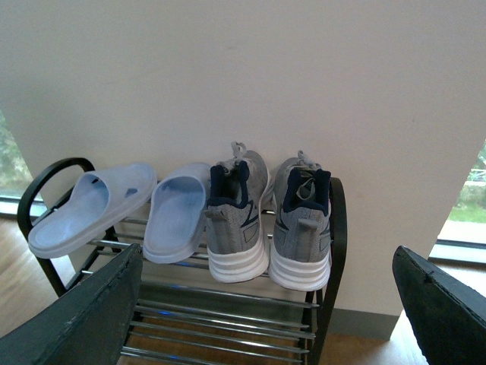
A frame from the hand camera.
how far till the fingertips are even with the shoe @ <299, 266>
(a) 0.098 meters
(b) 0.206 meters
b

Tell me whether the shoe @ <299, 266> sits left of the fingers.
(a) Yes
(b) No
b

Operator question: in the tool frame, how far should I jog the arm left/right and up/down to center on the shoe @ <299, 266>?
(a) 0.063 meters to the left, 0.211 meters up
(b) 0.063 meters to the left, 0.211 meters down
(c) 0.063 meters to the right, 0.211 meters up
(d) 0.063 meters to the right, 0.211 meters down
d

